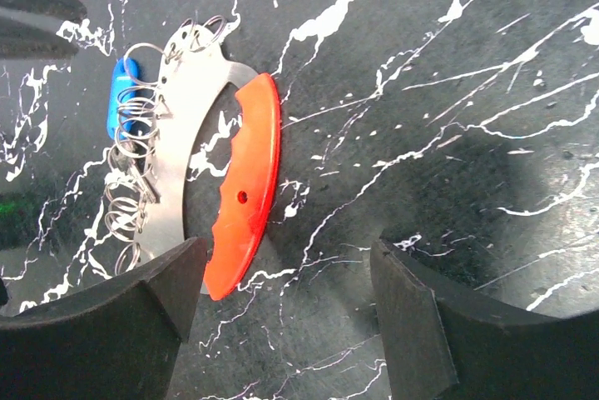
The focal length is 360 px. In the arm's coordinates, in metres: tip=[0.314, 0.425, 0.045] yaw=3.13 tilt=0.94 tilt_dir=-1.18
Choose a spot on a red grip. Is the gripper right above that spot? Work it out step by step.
Red grip: at (248, 187)
Where the gripper would land: (309, 239)
Gap right in the image ~ -0.031 m
Gap up in the image ~ 0.025 m
Image right, in the arm's axes = (cos(yaw), sin(yaw)) = (cos(3.13), sin(3.13)) = (-1.000, 0.012)
Image up, in the arm's axes = (-sin(yaw), cos(yaw)) = (-0.012, -1.000)
Move = gap right * image right + gap up * image up = -0.031 * (-1.000, 0.012) + 0.025 * (-0.012, -1.000) = (0.031, -0.025) m
Goal = tip + move = (0.314, 0.425) + (0.031, -0.025) = (0.345, 0.400) m
Length of the move = sqrt(0.031**2 + (-0.025)**2) = 0.040 m
Lined up (within 0.02 m)? 0.040 >= 0.02, so no
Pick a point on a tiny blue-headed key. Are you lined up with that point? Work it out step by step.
Tiny blue-headed key: at (123, 82)
Where the gripper would land: (309, 239)
Gap right in the image ~ -0.118 m
Gap up in the image ~ 0.088 m
Image right, in the arm's axes = (cos(yaw), sin(yaw)) = (cos(3.13), sin(3.13)) = (-1.000, 0.012)
Image up, in the arm's axes = (-sin(yaw), cos(yaw)) = (-0.012, -1.000)
Move = gap right * image right + gap up * image up = -0.118 * (-1.000, 0.012) + 0.088 * (-0.012, -1.000) = (0.117, -0.089) m
Goal = tip + move = (0.314, 0.425) + (0.117, -0.089) = (0.431, 0.336) m
Length of the move = sqrt(0.117**2 + (-0.089)**2) = 0.147 m
Lined up (within 0.02 m)? 0.147 >= 0.02, so no
